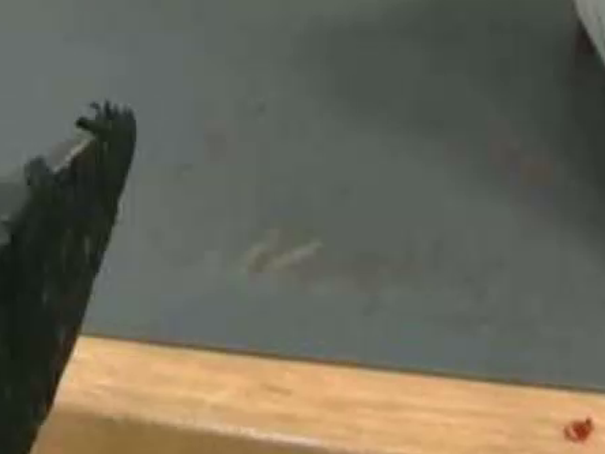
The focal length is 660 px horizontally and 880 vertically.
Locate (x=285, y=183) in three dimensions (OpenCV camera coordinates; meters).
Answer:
(-0.007, -0.015, 0.305)

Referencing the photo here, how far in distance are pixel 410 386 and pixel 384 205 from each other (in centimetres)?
8.2

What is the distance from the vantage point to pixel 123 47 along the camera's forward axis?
44.6 centimetres

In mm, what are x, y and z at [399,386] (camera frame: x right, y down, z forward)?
(32, 38, 219)

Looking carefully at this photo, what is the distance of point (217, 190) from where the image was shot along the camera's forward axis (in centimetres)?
30.4

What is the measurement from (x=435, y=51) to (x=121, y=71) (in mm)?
195

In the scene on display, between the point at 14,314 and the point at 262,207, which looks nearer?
the point at 14,314

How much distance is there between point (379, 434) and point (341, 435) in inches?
0.46

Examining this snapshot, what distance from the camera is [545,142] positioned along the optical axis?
319 mm

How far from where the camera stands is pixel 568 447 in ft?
0.66

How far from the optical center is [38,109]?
1.239 feet

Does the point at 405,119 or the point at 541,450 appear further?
the point at 405,119

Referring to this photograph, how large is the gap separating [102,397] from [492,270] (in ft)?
0.47

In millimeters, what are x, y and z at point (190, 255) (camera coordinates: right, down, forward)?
(-44, 8, 270)

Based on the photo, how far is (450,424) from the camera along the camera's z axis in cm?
20.8

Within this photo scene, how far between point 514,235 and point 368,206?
0.204ft

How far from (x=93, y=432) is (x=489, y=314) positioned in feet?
0.45

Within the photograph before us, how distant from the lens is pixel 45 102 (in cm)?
38.4

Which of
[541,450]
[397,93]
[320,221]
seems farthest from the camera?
[397,93]

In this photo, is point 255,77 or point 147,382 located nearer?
point 147,382

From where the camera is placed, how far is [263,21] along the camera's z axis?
1.545 feet

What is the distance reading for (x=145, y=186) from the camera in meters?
0.31

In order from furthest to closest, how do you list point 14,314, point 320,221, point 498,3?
point 498,3 → point 320,221 → point 14,314
